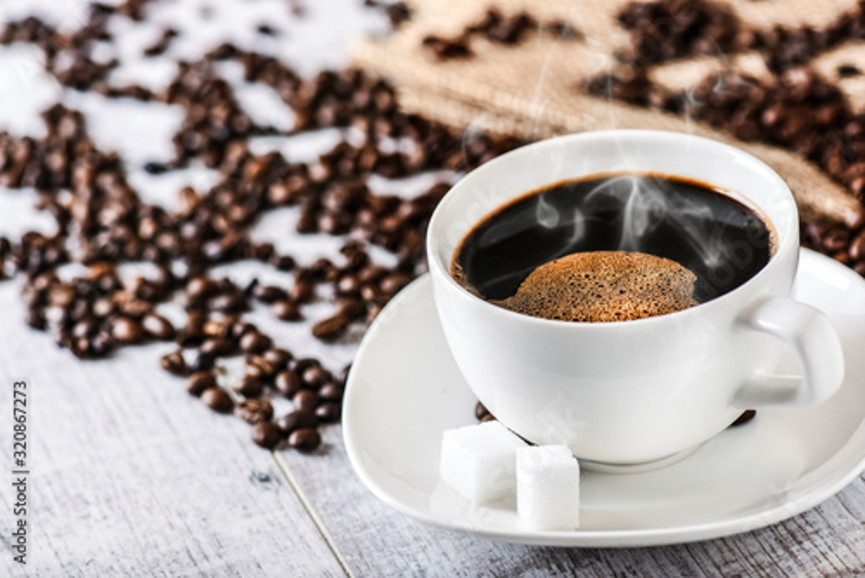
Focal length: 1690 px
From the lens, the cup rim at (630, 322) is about 40 cm away.
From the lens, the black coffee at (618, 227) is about 46 cm away.
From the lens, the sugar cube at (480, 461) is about 42 cm away.
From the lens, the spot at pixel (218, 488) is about 48 cm away.
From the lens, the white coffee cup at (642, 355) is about 40 cm away.
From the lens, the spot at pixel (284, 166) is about 64 cm away.
